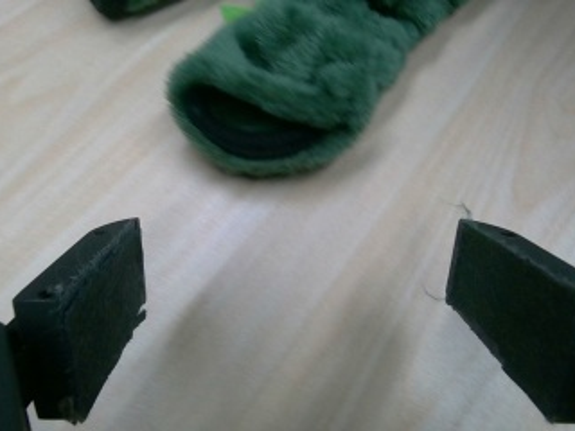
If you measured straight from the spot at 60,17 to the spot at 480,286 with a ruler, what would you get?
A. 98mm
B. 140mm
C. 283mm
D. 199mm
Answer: D
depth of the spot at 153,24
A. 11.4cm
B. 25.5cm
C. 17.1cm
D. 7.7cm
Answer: C
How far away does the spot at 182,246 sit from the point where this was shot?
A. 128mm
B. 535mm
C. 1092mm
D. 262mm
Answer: A
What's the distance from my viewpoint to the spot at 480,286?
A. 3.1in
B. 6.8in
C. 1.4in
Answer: A
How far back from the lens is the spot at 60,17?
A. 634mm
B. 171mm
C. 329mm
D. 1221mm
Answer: B
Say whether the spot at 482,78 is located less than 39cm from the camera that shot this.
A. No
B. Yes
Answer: B
